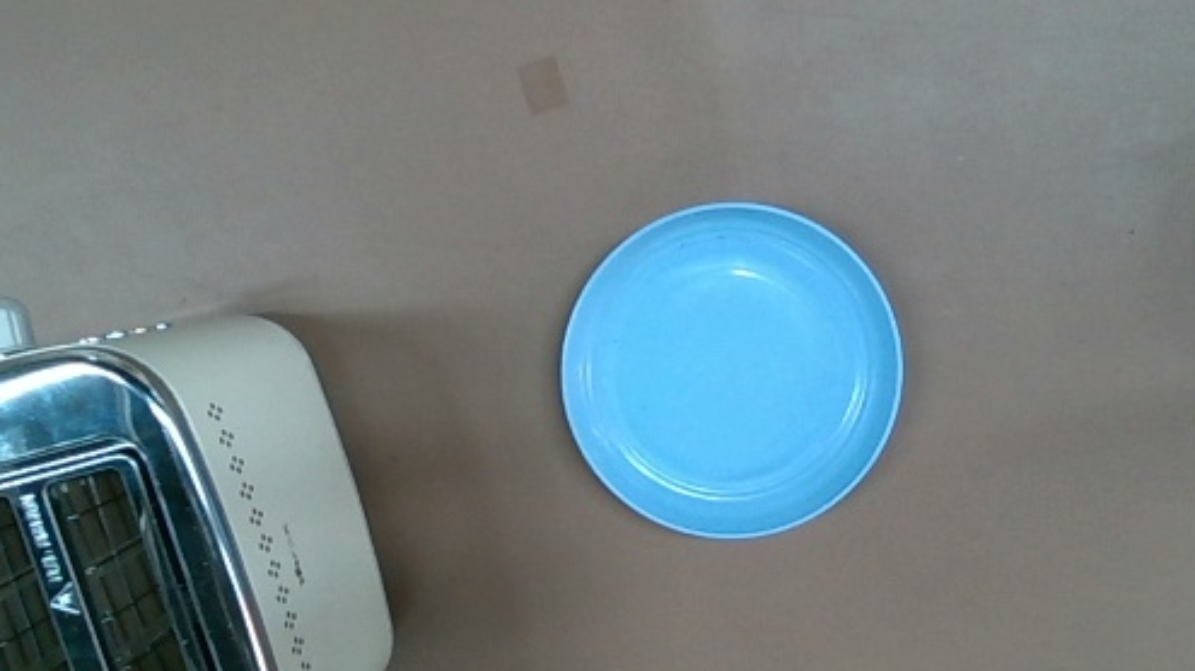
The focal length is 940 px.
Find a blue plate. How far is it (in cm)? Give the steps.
Location: (732, 348)
Opposite edges: (563, 370), (901, 370)
Size in the image = 901 - 563 = 338 px
Physical size ~ 19.7 cm
Depth = focal length * physical size / size in the image = 940 * 19.7 / 338 = 54.8 cm
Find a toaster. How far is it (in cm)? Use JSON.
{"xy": [119, 527], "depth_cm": 42.3}
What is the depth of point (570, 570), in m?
0.589
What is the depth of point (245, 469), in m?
0.436
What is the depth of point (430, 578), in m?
0.593
